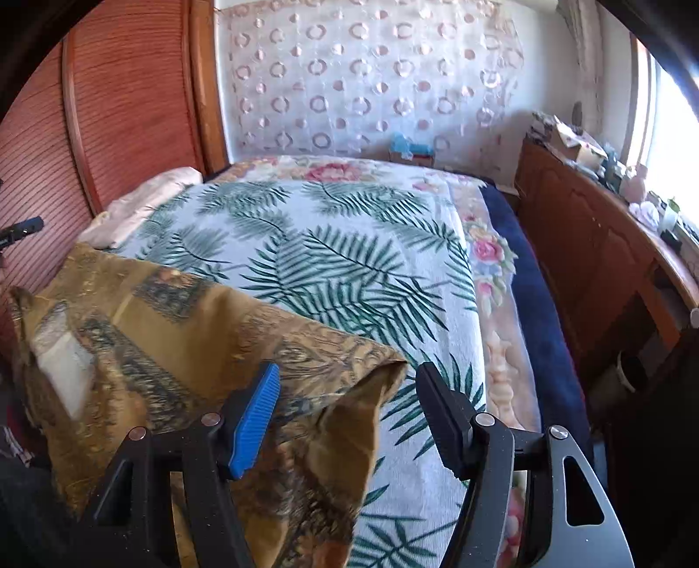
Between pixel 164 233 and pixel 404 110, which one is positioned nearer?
pixel 164 233

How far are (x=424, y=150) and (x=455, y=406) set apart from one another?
6.497 feet

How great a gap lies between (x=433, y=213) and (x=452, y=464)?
286mm

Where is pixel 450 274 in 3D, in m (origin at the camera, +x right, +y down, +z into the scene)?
(0.088, -0.027, 0.222)

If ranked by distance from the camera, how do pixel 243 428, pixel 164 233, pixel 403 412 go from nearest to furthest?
pixel 243 428 < pixel 403 412 < pixel 164 233

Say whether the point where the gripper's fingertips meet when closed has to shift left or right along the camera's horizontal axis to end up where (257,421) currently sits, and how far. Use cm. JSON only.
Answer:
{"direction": "left", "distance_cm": 3.0}

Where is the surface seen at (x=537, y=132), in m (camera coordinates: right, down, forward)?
(1.337, -1.206, 1.300)

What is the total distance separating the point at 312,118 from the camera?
68.50 inches

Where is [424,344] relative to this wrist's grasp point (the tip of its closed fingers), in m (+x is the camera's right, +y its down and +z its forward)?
(0.050, -0.011, 0.045)

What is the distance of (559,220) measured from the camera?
45.59 inches

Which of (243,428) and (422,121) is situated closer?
(243,428)

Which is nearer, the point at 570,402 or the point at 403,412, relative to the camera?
the point at 403,412

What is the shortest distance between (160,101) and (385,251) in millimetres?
1300

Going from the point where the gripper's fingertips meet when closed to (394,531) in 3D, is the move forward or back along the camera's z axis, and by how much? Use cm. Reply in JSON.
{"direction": "back", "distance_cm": 3.2}

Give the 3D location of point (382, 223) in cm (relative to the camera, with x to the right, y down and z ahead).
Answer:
(3.9, -8.6, 28.1)

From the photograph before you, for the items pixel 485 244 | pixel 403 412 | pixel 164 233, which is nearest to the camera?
pixel 403 412

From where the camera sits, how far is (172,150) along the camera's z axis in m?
0.948

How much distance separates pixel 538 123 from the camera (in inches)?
48.54

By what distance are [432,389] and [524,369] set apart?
501 mm

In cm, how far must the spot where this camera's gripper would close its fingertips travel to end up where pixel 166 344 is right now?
11.9

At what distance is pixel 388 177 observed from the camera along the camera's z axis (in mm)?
1109

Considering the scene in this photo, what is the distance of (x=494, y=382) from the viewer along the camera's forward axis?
1.465 ft

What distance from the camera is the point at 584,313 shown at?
954 mm

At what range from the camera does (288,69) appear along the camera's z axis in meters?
1.469

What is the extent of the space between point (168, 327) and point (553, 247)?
1.722 meters

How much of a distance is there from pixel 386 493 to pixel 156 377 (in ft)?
0.485

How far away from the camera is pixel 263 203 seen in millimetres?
330
